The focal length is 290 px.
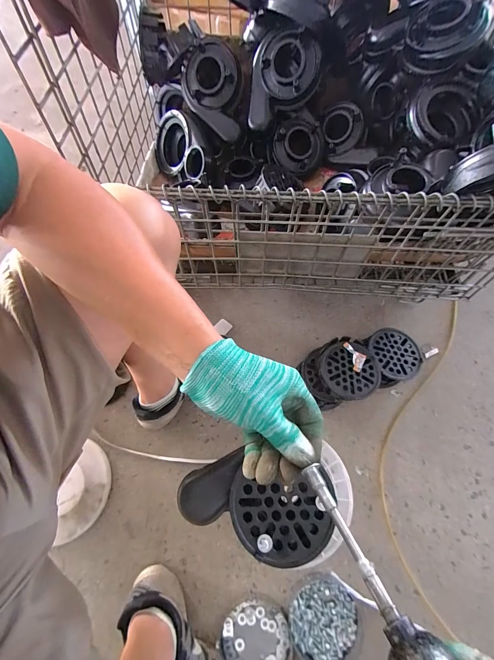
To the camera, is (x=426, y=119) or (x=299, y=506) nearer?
(x=299, y=506)

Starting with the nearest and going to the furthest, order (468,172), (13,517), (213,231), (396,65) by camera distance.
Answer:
(13,517) < (468,172) < (213,231) < (396,65)

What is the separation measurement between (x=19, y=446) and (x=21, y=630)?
0.591 ft

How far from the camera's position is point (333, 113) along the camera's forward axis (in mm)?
725

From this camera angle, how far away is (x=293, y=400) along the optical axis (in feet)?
0.882

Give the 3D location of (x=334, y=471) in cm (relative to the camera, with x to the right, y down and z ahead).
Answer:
(14.4, 23.2, 47.2)

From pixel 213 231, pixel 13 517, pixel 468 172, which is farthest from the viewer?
pixel 213 231

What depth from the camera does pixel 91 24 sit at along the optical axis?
0.412 m

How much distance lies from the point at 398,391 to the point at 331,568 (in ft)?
1.355

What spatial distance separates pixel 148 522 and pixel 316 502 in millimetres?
439

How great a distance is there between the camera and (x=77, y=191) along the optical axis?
9.85 inches

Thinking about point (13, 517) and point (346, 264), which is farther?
point (346, 264)

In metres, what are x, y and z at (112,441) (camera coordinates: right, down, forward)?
(-0.324, 0.269, 0.694)

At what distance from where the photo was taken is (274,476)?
25.7 cm

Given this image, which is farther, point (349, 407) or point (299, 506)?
point (349, 407)

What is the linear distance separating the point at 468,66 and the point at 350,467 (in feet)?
2.813

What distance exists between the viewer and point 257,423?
0.249 m

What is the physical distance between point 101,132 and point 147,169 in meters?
0.215

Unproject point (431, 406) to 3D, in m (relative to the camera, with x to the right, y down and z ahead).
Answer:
(0.451, 0.186, 0.706)

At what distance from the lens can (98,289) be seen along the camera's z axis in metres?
0.264

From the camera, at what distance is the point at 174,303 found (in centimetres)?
26.0

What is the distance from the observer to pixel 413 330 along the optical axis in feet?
2.536

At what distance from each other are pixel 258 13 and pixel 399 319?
2.550 ft
